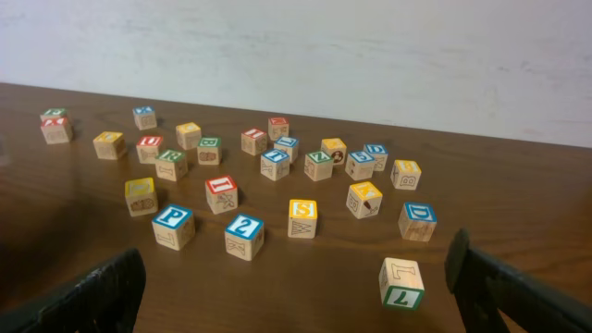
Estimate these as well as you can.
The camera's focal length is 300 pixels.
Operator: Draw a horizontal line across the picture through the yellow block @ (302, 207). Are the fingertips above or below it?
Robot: Below.
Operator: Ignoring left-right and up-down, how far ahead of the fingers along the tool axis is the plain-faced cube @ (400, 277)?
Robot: 12.5 centimetres.
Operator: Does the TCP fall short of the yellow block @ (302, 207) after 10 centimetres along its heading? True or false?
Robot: True.
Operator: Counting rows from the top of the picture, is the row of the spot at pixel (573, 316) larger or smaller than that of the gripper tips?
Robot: Larger.
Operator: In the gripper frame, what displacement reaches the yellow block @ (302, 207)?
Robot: 0.9 centimetres right; 10.7 centimetres down; 20.8 centimetres forward.
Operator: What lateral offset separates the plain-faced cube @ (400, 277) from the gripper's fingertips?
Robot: 9.2 centimetres right.
